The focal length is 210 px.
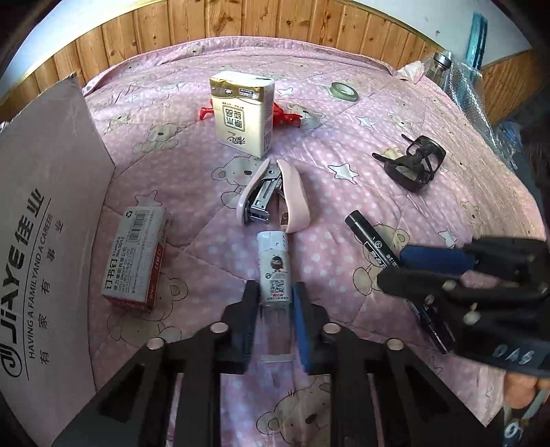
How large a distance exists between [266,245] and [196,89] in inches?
11.64

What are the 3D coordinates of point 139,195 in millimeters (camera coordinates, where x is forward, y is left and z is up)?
(155, 119, 33)

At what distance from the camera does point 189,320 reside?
0.11m

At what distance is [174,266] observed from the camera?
128mm

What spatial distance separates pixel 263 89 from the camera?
12.6cm

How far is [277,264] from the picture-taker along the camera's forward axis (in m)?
0.12

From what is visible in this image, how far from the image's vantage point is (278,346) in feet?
0.35

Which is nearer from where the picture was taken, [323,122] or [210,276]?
[210,276]

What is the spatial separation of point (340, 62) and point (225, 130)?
0.54m

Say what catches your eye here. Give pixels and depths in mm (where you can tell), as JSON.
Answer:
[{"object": "tissue pack", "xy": [242, 113], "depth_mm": 150}, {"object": "marker", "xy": [371, 241], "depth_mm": 141}, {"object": "pink stapler", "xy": [292, 193], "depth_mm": 138}, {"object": "cardboard box", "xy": [45, 213]}, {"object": "tape roll", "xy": [342, 91], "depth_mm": 282}, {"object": "white tube", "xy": [273, 261], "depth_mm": 126}]

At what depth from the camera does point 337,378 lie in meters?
0.05

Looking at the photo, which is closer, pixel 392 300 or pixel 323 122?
pixel 392 300

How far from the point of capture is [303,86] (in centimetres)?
29.0

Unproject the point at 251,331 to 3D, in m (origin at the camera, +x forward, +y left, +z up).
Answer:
(0.086, 0.010, -0.044)

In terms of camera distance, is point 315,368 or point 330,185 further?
point 330,185

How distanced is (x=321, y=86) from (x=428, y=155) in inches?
8.52

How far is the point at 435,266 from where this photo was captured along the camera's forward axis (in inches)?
4.66

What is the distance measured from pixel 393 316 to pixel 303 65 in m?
0.52
